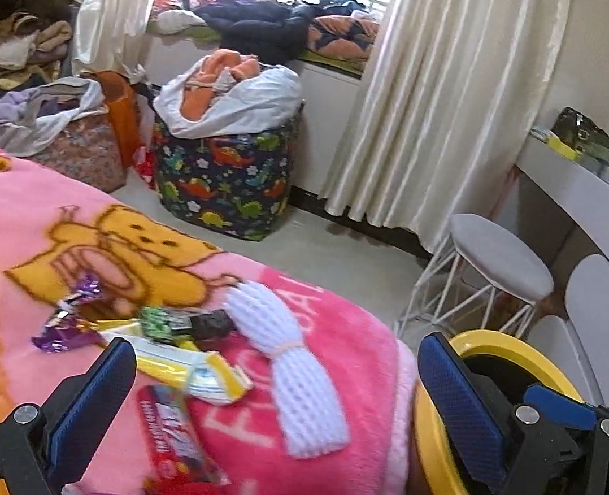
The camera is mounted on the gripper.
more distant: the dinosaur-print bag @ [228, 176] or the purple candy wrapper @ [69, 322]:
the dinosaur-print bag
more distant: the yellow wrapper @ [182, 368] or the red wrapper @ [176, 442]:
the yellow wrapper
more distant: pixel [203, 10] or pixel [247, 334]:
pixel [203, 10]
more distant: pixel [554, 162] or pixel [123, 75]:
pixel [123, 75]
